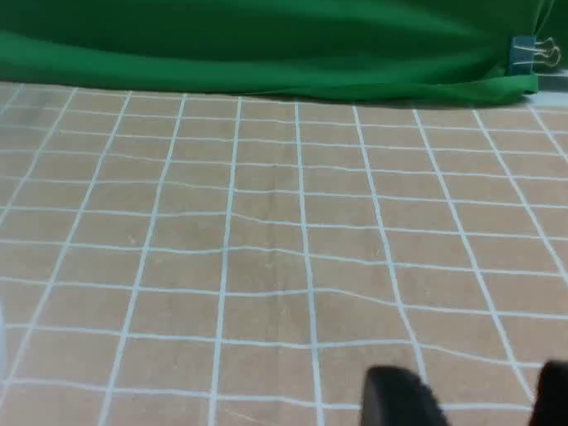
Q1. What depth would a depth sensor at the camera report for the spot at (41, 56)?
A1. Around 0.595 m.

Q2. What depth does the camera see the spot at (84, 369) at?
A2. Around 0.337 m.

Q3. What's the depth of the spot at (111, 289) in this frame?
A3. Around 0.386 m.

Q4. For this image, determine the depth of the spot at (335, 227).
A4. Around 0.448 m.

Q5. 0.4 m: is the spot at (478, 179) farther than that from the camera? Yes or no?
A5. Yes.

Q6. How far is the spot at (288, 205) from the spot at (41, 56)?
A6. Around 0.267 m.

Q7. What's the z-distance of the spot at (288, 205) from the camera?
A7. Around 0.465 m.

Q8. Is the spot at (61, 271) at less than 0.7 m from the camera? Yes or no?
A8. Yes.

